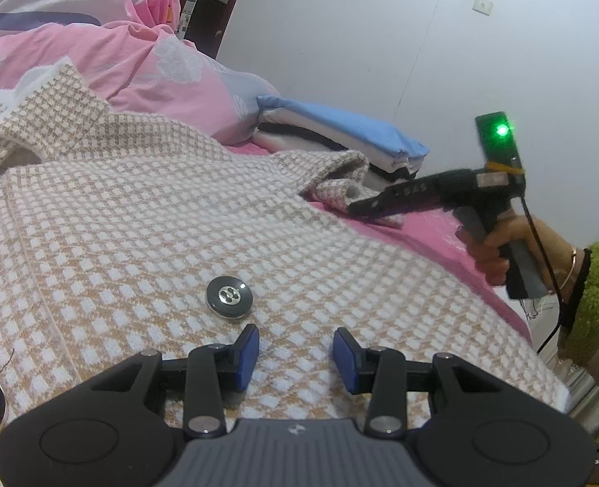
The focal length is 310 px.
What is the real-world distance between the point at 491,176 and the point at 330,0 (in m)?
1.554

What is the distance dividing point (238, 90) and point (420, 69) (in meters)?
1.019

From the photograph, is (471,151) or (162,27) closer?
(162,27)

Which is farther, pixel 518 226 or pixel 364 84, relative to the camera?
pixel 364 84

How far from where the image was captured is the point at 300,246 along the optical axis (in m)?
0.247

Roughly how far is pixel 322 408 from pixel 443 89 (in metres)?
1.381

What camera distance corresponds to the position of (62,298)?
0.121 metres

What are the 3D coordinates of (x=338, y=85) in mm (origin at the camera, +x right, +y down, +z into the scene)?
(186, -758, 1335)

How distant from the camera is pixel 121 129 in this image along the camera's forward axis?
29.6 cm

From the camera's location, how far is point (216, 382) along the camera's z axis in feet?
0.252

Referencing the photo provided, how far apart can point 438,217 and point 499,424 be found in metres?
0.541

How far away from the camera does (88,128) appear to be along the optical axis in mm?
268

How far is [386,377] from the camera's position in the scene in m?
0.080

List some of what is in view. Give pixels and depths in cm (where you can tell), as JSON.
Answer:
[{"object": "pink sheet", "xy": [436, 228], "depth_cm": 47.2}, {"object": "wall socket", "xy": [481, 5]}, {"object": "rumpled pink floral duvet", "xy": [127, 64], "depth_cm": 33.5}, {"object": "plain white wall", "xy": [375, 43], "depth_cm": 118.6}]

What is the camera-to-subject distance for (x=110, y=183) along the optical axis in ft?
0.773

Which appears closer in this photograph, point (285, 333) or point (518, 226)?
point (285, 333)

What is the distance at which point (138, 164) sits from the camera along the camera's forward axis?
0.283 m

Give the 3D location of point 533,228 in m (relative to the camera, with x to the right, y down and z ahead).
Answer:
(0.209, -0.017, 0.217)
